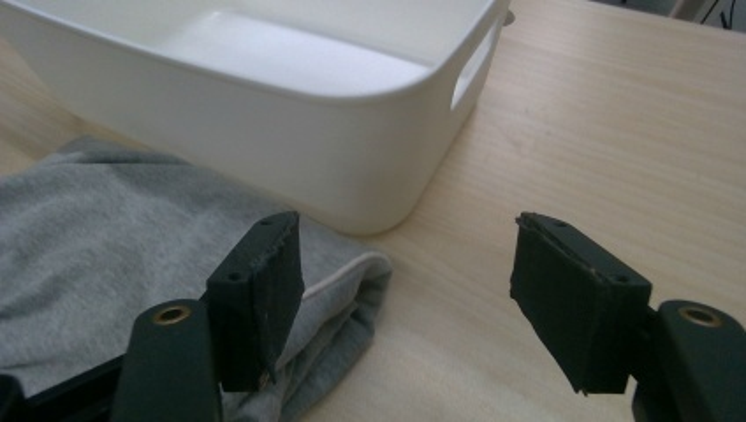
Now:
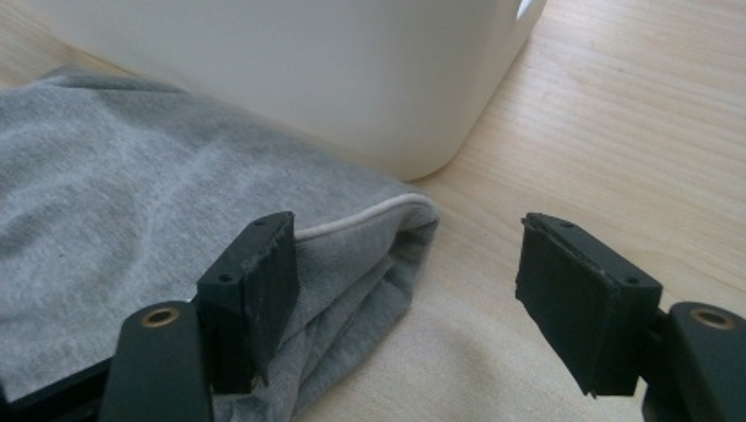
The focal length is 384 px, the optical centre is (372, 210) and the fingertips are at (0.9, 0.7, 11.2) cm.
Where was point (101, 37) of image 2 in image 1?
[109, 113]
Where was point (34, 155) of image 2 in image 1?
[59, 224]
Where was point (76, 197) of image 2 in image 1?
[96, 259]
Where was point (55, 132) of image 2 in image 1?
[75, 203]
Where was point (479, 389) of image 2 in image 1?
[429, 406]
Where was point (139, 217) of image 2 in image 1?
[147, 273]
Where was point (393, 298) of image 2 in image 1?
[358, 333]
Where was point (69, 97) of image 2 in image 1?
[86, 172]
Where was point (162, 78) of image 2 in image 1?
[165, 149]
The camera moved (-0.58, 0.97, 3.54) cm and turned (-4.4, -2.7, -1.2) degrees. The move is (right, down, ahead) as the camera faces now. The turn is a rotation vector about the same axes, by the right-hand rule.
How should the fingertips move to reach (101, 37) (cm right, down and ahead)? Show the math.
In image 1: (109, 113)
Lens distortion: small
Without the rotation = (109, 113) rotated by (4.4, 2.7, 1.2) degrees = (132, 79)
Disparity in y = 79 − 37 = 42 px
Pixels from centre = 79 − 210 = -131 px
Depth = (focal length × move down − pixels from centre × move ahead) / disparity = (384 × 0.97 − (-131) × 3.54) / 42 = (372.48 − (-463.74)) / 42 = 836.22 / 42 = 19.9 cm
Right of the camera ≈ -14.2 cm
Down from the camera ≈ -9.1 cm
From the fingertips = (right, down, depth) − fingertips = (-14.2, -9.1, 19.9) − (0.9, 0.7, 11.2) = (-15.1, -9.8, 8.7) cm
Would closing now pinch that exact spot? no
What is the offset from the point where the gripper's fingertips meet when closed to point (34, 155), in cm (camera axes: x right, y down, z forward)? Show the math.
In image 1: (59, 224)
Lens distortion: small
Without the rotation = (59, 224) rotated by (4.4, 2.7, 1.2) degrees = (88, 188)
Disparity in x = 88 − 34 = 54 px
Pixels from centre = 88 − 372 = -284 px
Depth = (focal length × move right − pixels from centre × move ahead) / disparity = (384 × (-0.58) − (-284) × 3.54) / 54 = (-222.72 − (-1005.36)) / 54 = 782.64 / 54 = 14.5 cm
Right of the camera = (x − centre x) × depth / focal length = (34 − 372) × 14.5 / 384 = -12.8 cm
Down from the camera = (y − centre y) × depth / focal length = (155 − 210) × 14.5 / 384 = -2.1 cm
From the fingertips = (right, down, depth) − fingertips = (-12.8, -2.1, 14.5) − (0.9, 0.7, 11.2) = (-13.7, -2.8, 3.3) cm
Would closing now pinch that exact spot? no
